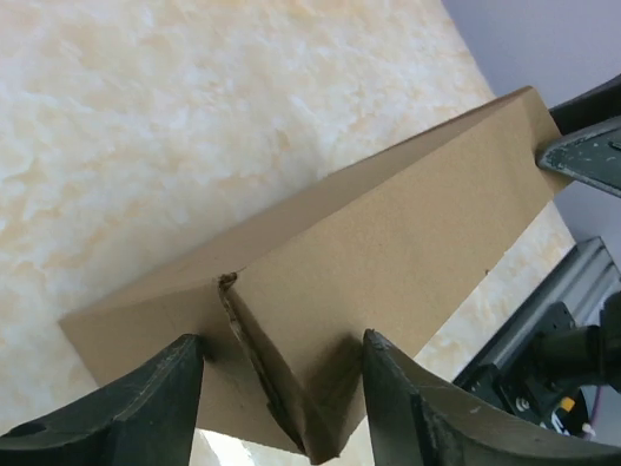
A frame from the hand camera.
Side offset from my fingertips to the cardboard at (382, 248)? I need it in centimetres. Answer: right 3.8 cm
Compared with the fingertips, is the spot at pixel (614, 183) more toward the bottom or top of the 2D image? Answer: top
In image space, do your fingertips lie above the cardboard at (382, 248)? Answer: no
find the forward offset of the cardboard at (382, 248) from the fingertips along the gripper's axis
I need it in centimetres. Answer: 4.0 cm
